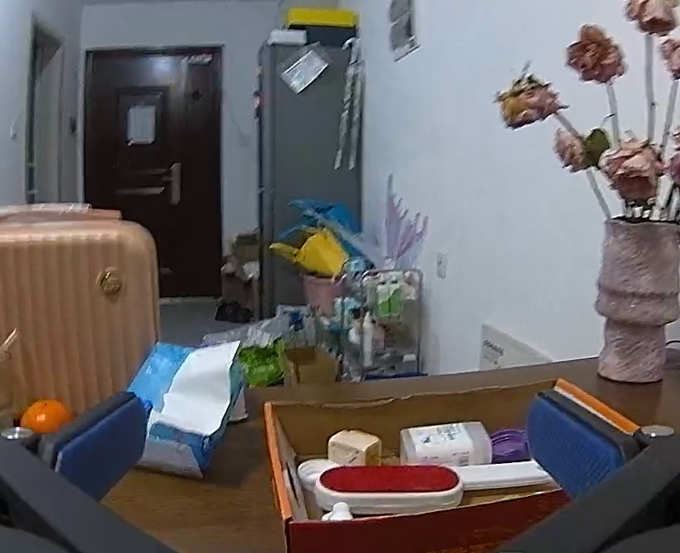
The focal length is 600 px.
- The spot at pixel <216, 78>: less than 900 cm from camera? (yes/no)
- yes
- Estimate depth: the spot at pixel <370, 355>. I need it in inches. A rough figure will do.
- 93 in
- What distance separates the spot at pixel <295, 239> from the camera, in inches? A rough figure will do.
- 123 in
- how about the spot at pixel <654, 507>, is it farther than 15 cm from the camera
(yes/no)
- no
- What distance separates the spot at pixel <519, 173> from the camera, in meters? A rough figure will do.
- 1.59 m
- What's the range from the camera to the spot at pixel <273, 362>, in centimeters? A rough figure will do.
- 275 cm
